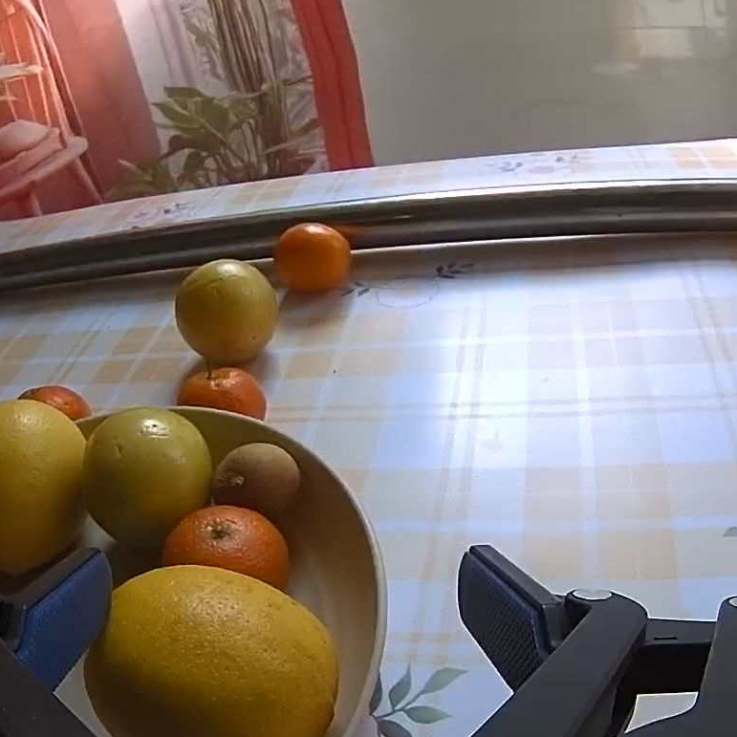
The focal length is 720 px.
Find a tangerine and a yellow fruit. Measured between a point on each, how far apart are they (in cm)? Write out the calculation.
Tangerine: at (235, 539), depth ≈ 19.8 cm
Yellow fruit: at (225, 302), depth ≈ 30.7 cm
Gap across the image ≈ 8.1 cm
Depth gap = 30.7 - 19.8 = 10.9 cm
Straight-line distance = √(gap across the image² + depth gap²) = √(8.1² + 10.9²) = 13.6 cm
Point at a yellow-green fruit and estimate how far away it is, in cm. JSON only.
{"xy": [18, 457], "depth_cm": 22.6}
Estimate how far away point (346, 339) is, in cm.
32.5
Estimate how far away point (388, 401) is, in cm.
28.3
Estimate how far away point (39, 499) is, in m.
0.225
